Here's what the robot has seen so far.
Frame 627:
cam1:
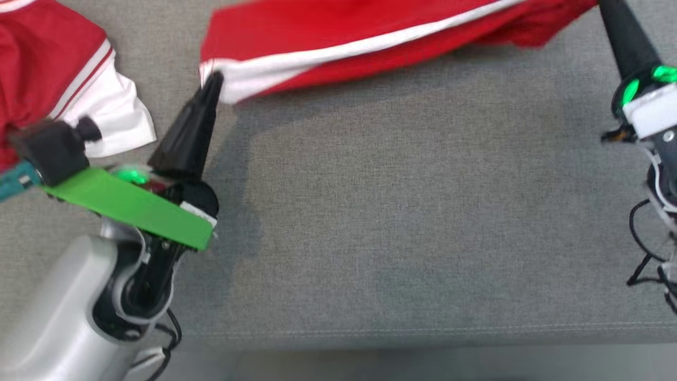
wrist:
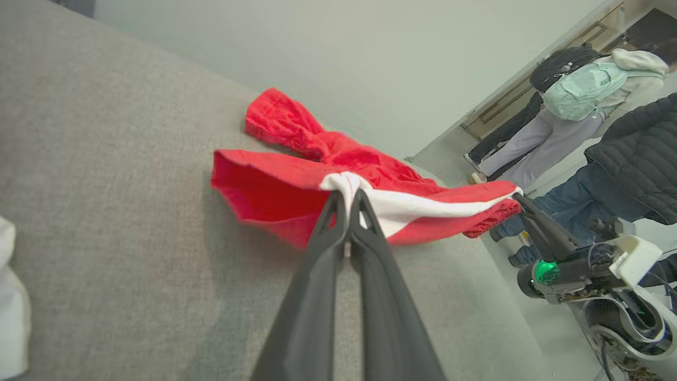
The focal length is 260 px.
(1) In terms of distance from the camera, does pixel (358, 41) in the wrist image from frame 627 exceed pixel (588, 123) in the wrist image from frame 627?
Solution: No
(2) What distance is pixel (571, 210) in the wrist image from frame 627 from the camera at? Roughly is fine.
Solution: It's 1.31 m away.
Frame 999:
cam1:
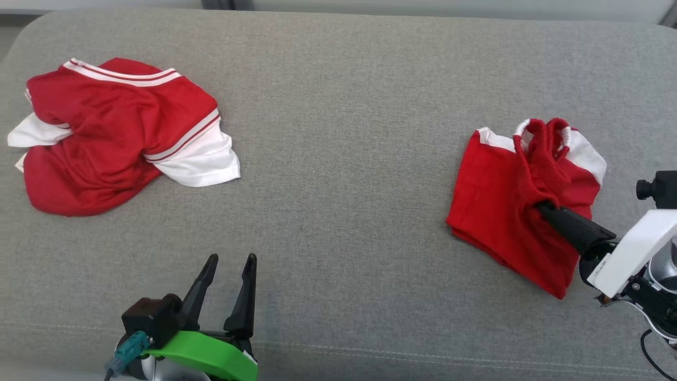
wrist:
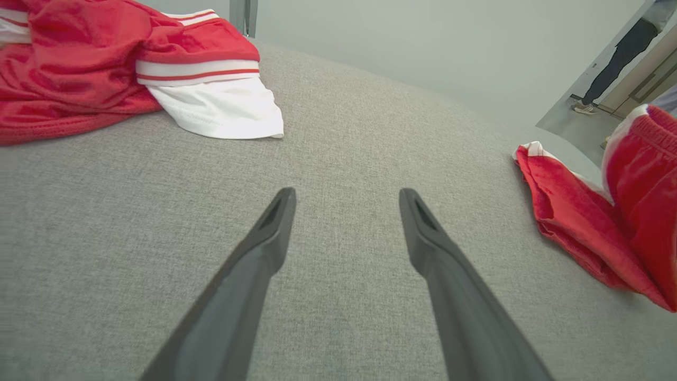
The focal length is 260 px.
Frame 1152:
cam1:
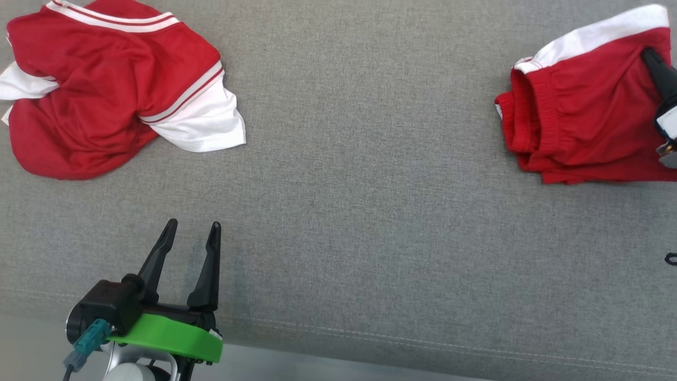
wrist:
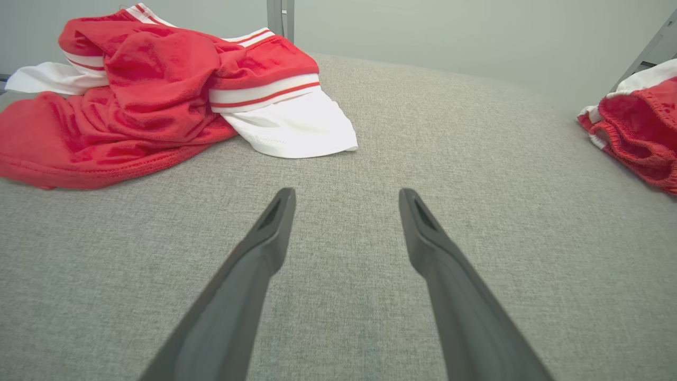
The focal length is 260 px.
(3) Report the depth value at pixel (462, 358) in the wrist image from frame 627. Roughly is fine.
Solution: 0.27 m from the camera.
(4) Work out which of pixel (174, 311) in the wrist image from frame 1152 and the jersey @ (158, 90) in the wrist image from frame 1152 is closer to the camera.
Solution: Pixel (174, 311) in the wrist image from frame 1152, it seems.
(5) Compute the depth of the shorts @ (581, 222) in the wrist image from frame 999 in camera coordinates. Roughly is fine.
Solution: Somewhere near 0.23 m.
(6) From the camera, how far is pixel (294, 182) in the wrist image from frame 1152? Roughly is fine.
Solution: Looks like 0.18 m.
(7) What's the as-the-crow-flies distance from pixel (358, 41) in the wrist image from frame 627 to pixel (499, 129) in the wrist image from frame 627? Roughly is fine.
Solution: Close to 1.96 m.
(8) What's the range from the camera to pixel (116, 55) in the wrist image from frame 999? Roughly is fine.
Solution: About 0.16 m from the camera.
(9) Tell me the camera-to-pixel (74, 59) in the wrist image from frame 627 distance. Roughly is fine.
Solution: Maybe 0.18 m.
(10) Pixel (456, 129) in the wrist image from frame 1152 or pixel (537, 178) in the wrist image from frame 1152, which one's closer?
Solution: Pixel (537, 178) in the wrist image from frame 1152 is nearer the lens.
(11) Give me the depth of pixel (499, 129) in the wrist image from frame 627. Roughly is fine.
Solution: Roughly 2.06 m.
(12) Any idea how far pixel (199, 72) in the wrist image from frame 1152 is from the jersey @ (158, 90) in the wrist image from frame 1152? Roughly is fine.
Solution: Somewhere around 0.03 m.
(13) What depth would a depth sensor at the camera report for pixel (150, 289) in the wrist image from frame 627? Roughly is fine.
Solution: It's roughly 0.13 m from the lens.
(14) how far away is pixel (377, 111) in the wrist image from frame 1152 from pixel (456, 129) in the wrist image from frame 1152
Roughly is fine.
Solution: Roughly 0.08 m in a straight line.
